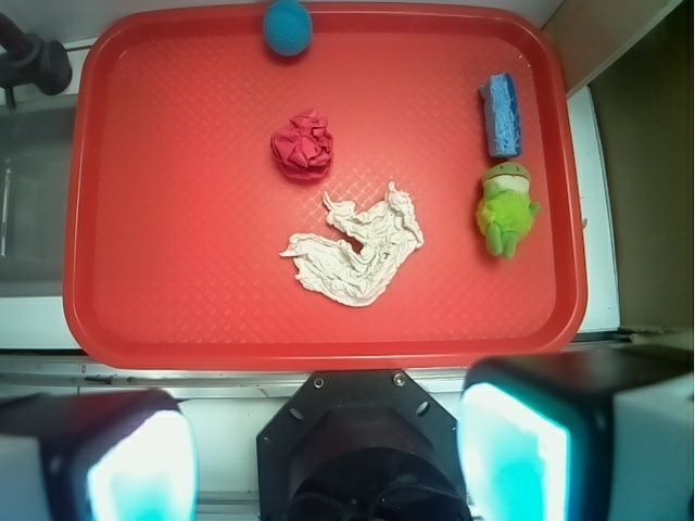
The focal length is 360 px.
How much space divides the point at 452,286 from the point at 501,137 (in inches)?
5.40

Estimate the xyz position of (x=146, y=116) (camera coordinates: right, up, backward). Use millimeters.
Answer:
(-170, 138, -321)

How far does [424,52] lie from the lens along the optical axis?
0.331 metres

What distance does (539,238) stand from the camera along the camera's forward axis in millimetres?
319

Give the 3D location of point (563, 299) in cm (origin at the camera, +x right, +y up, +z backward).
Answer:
(20.6, -2.9, -30.8)

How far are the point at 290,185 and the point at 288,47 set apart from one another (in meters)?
0.122

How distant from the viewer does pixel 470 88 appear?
32.9cm

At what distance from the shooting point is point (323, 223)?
316 mm

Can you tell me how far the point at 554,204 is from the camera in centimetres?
31.7

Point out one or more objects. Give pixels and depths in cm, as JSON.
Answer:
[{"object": "green plush toy", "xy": [507, 207], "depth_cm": 28.9}, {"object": "crumpled white tissue", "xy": [375, 266], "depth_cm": 30.7}, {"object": "red tray", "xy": [164, 305], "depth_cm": 30.9}, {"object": "red cloth wad", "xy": [302, 144], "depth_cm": 29.6}, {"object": "blue ball", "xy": [288, 26], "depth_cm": 30.0}, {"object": "light blue sponge", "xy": [500, 114], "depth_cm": 30.7}]

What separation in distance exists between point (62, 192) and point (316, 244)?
0.250 m

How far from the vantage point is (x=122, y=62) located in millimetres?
325

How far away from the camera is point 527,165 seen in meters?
0.322

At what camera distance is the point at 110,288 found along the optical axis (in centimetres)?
30.9

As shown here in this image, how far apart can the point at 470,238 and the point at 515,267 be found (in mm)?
48
